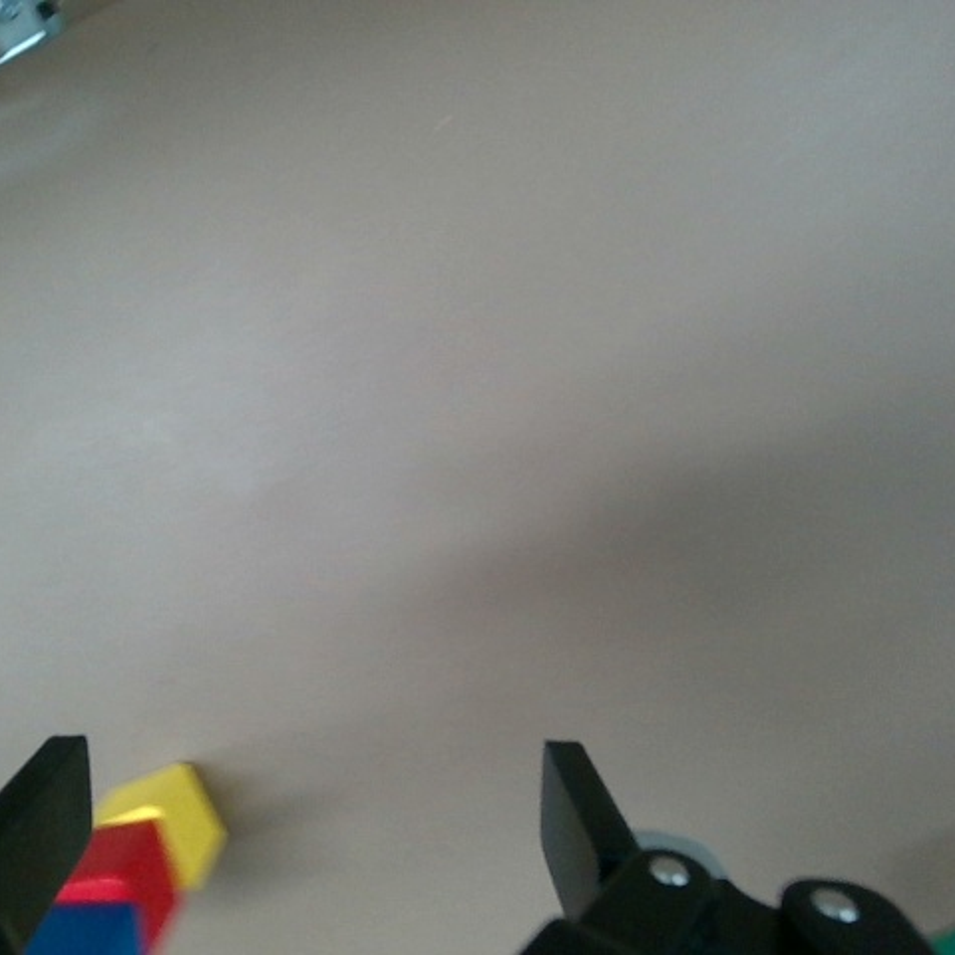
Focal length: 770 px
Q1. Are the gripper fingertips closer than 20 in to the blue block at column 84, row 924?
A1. yes

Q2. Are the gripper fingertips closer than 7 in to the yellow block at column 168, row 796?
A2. no

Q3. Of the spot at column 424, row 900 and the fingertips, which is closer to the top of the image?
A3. the fingertips

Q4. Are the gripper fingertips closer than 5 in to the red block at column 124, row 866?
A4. no

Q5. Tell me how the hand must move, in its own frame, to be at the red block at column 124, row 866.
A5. left by 4.0 in, down by 5.4 in, forward by 6.8 in

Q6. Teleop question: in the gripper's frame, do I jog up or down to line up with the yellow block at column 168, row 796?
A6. down

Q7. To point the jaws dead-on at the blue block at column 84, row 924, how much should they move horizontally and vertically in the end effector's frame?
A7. left by 4.5 in, down by 6.0 in

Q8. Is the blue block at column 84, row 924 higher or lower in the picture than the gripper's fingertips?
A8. lower

